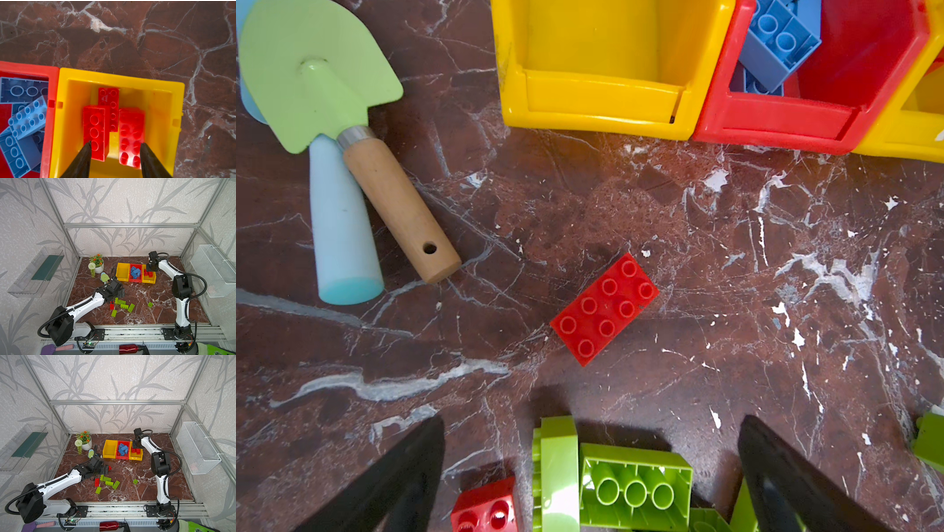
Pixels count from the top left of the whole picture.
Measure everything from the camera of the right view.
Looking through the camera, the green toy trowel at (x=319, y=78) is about 16.6 cm away.
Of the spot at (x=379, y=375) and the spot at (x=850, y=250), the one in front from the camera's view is the spot at (x=379, y=375).
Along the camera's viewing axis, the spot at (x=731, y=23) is 15.6 cm out.
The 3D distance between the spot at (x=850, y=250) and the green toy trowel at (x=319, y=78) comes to 37.2 cm.
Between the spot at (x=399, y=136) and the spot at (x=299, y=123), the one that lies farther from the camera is the spot at (x=399, y=136).
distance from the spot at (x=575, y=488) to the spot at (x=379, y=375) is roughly 12.7 cm
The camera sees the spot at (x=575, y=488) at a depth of 15.4 cm.
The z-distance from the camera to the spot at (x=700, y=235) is 21.7 cm.
